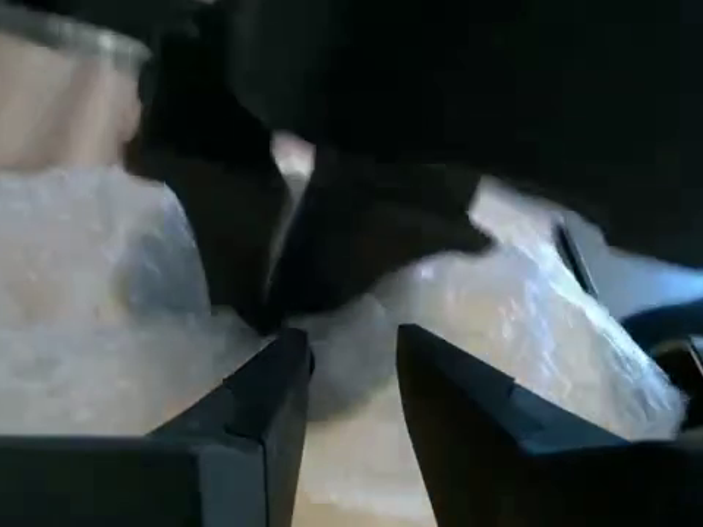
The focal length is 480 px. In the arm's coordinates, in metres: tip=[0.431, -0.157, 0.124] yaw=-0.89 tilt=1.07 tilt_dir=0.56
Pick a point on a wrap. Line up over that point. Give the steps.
Wrap: pixel (27, 293)
Spot straight below the gripper: (352, 350)
Error right in the picture ≈ -0.126 m
Error up in the picture ≈ 0.081 m
Picture right, in the arm's axes = (cos(yaw), sin(yaw)) = (cos(-0.89), sin(-0.89)) = (0.629, -0.777)
Picture up, in the arm's axes = (-sin(yaw), cos(yaw)) = (0.777, 0.629)
Move = error right × picture right + error up × picture up = -0.126 × (0.629, -0.777) + 0.081 × (0.777, 0.629) = (-0.016, 0.149) m
Goal = tip + move = (0.431, -0.157) + (-0.016, 0.149) = (0.415, -0.008) m
Distance to move = √((-0.016)² + 0.149²) = 0.150 m
Lined up already (within 0.02 m)? 0.150 ≥ 0.02, so no
